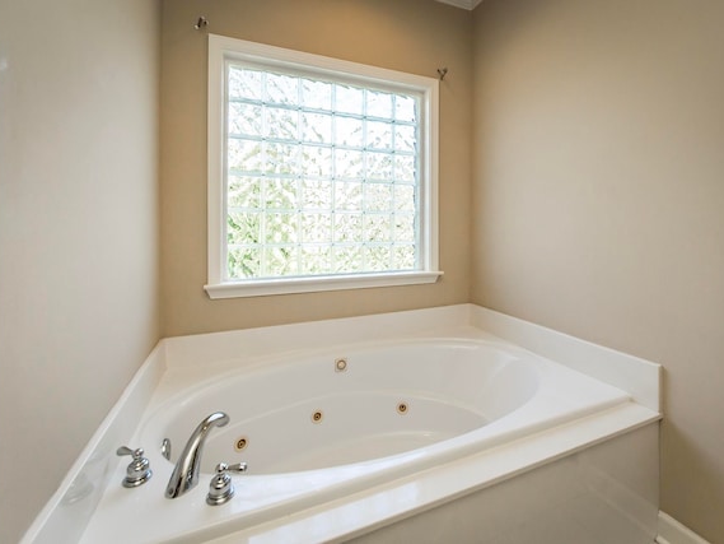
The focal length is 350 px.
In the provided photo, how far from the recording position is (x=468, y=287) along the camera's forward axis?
2.38m

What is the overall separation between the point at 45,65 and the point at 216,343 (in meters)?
1.33

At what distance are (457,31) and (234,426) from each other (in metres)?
2.63

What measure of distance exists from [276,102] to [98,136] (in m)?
1.15

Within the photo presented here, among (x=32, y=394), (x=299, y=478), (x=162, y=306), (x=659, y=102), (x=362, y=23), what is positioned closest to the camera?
(x=32, y=394)

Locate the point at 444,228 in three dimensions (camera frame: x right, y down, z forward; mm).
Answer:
(546, -283, 2292)

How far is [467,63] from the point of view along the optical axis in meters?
2.30

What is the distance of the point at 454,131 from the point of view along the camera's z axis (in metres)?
2.28

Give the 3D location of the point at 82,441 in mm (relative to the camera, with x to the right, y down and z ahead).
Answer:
(-658, 399, 851)

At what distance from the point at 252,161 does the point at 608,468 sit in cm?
206

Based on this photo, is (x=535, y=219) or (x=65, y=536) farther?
(x=535, y=219)

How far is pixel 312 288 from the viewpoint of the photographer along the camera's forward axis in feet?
6.52

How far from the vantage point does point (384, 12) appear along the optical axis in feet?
6.79

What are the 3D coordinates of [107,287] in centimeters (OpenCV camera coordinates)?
(-73, 4, 104)

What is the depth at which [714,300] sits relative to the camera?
1.14 metres

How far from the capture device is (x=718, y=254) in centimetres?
113

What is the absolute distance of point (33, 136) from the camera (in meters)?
0.67

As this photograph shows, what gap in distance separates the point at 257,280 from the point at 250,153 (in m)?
0.68

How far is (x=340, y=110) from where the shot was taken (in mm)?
2103

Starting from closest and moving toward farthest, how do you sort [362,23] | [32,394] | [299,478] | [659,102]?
[32,394], [299,478], [659,102], [362,23]

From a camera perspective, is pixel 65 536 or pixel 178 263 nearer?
pixel 65 536

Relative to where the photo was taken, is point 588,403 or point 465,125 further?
point 465,125

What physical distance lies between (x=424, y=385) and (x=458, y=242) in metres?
0.95
